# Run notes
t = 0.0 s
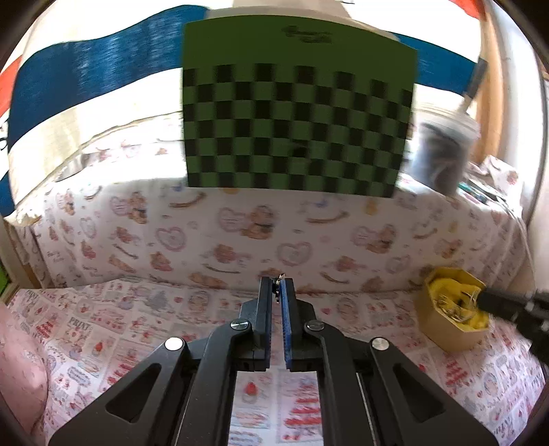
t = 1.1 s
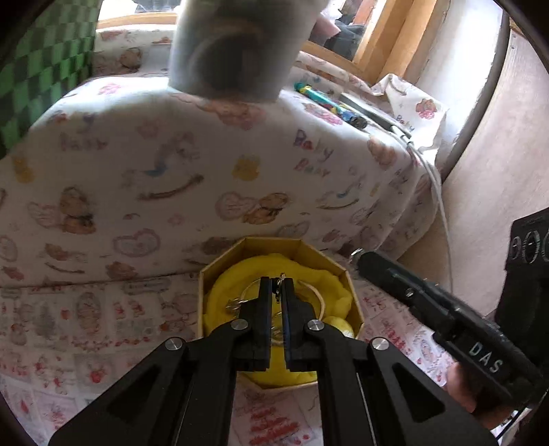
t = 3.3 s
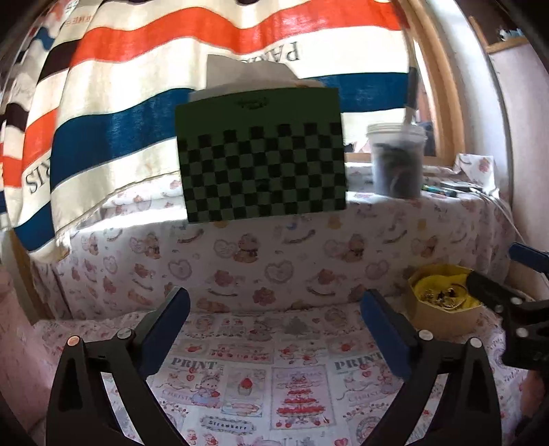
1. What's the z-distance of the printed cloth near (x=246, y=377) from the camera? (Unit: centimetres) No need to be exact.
~17 cm
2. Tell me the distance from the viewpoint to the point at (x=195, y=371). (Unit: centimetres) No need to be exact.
~17 cm
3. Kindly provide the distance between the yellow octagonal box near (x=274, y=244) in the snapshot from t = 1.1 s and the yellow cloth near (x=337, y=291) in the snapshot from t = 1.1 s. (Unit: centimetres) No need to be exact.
~7 cm
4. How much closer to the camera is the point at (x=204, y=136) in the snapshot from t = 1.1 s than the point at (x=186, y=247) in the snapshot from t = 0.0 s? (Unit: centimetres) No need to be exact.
12 cm
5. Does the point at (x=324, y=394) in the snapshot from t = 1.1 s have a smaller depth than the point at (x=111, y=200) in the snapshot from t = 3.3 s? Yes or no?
yes
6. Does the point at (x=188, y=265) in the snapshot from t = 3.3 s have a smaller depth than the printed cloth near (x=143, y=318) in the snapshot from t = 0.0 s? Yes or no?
no
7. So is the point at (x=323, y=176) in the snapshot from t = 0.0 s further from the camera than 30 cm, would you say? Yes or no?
no
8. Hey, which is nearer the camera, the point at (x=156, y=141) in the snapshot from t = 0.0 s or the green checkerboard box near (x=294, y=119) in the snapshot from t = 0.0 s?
the green checkerboard box near (x=294, y=119) in the snapshot from t = 0.0 s
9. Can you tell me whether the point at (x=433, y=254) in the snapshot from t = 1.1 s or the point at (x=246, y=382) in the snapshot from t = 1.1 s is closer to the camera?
the point at (x=246, y=382) in the snapshot from t = 1.1 s
